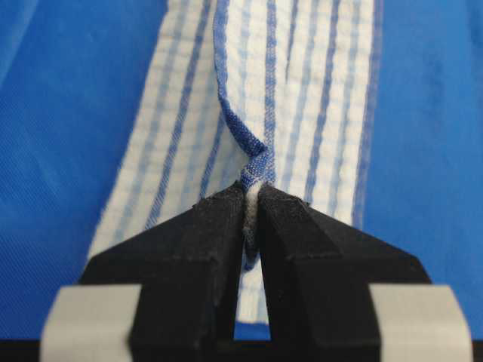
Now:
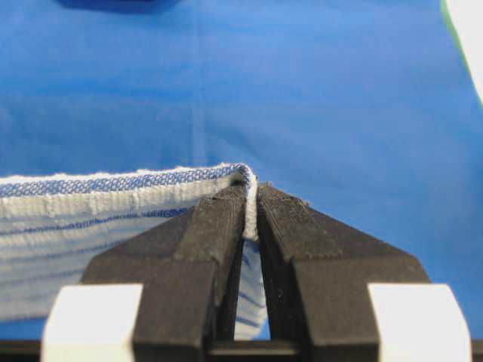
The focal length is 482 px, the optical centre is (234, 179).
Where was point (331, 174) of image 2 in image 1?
out of view
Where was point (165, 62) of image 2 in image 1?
out of view
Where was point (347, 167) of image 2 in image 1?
out of view
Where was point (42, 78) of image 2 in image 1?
out of view
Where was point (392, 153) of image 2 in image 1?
out of view
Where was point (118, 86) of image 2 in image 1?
out of view
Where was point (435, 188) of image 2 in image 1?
out of view
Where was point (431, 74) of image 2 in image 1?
out of view
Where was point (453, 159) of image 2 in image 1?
out of view
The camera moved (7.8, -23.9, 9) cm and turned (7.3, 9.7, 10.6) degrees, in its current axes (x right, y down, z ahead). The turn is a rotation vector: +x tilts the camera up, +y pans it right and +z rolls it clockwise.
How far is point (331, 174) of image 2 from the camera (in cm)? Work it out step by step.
Match in image 1: out of view, so can't triangulate
Depth by eye ≈ 35.8 cm
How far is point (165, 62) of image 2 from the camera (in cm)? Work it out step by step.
Match in image 1: out of view, so can't triangulate
Depth by eye ≈ 38.5 cm
